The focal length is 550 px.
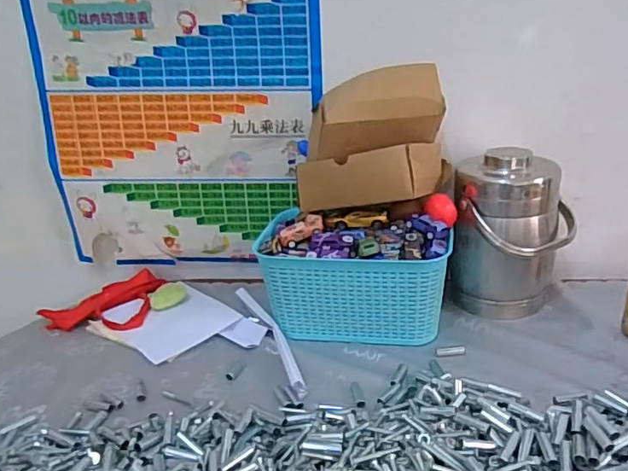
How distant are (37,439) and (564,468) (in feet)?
1.845

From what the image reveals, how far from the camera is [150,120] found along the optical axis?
933 millimetres

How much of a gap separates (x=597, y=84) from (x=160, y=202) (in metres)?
0.738

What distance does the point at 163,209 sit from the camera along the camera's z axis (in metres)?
0.977

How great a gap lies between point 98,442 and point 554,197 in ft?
2.197

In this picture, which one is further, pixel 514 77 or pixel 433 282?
pixel 514 77

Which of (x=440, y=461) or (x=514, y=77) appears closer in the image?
(x=440, y=461)

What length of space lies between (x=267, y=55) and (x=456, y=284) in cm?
46.3

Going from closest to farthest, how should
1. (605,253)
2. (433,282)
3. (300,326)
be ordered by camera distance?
(433,282), (300,326), (605,253)

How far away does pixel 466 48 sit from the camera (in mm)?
840

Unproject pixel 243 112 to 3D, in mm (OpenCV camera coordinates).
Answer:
(-111, -196, 906)

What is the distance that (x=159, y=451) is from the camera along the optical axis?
0.567 m

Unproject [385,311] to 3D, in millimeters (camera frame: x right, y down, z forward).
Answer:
(100, 108, 747)

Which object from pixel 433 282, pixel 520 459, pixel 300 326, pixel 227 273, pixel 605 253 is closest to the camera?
pixel 520 459

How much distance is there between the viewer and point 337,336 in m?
0.786

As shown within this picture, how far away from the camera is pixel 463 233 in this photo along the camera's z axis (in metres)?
0.820

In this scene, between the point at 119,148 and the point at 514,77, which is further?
the point at 119,148

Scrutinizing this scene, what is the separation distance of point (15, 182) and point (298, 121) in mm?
553

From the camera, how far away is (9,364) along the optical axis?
81.5cm

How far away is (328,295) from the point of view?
2.497ft

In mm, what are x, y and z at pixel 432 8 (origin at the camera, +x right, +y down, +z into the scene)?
(177, -333, 827)

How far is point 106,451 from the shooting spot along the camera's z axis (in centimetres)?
58.3

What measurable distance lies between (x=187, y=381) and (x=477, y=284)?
0.446m
